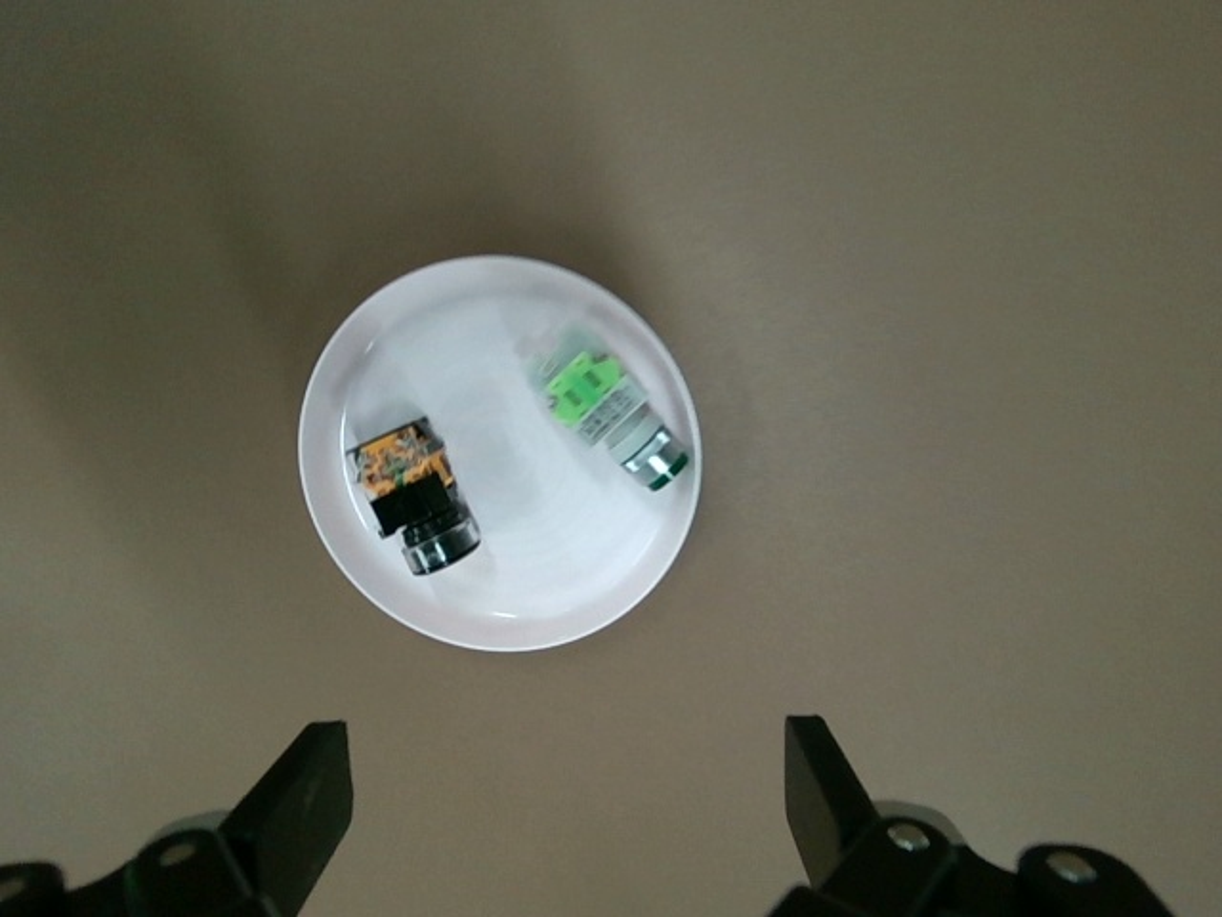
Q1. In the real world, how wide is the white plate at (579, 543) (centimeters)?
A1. About 18.5 cm across.

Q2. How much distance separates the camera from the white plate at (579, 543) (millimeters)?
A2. About 361 mm.

